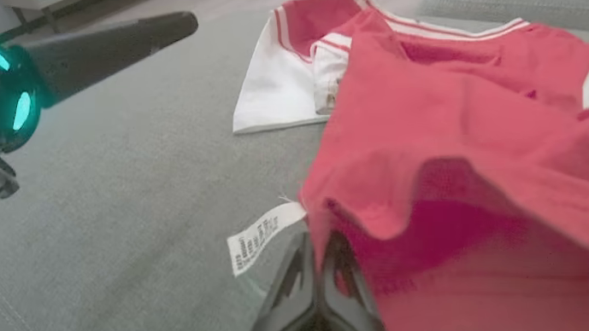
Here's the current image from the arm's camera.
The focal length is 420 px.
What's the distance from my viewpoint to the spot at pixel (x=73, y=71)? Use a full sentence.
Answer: The estimated depth of the spot at pixel (x=73, y=71) from the camera is 18 centimeters.
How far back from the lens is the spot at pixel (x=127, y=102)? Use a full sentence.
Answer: The distance between the lens and the spot at pixel (x=127, y=102) is 41 centimeters.
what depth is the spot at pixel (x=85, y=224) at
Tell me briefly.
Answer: The spot at pixel (x=85, y=224) sits 29 centimeters from the camera.
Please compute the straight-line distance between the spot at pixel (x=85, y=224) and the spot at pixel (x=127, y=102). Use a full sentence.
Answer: The distance from the spot at pixel (x=85, y=224) to the spot at pixel (x=127, y=102) is 16 centimeters.
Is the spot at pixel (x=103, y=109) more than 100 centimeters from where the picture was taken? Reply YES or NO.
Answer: NO.
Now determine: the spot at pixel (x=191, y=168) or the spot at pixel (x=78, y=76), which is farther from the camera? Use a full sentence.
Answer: Seen from the camera, of the spot at pixel (x=191, y=168) and the spot at pixel (x=78, y=76) the further one is the spot at pixel (x=191, y=168).
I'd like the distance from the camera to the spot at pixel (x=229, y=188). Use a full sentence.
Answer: The distance between the lens and the spot at pixel (x=229, y=188) is 27 centimeters.
